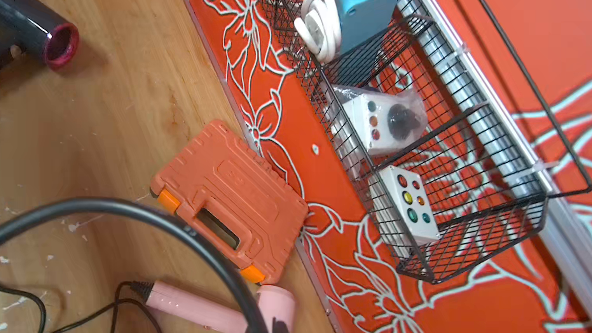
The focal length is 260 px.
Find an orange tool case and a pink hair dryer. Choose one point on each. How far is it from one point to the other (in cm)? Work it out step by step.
Orange tool case: pixel (219, 184), depth ≈ 43.4 cm
Pink hair dryer: pixel (170, 299), depth ≈ 38.9 cm
Difference in the image plane ≈ 17.2 cm
Depth difference = 43.4 - 38.9 = 4.5 cm
Straight-line distance = sqrt(difference in the image plane^2 + depth difference^2) = sqrt(17.2^2 + 4.5^2) = 17.8 cm
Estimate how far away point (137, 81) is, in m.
0.44
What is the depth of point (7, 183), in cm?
32.5
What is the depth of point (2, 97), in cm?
33.1
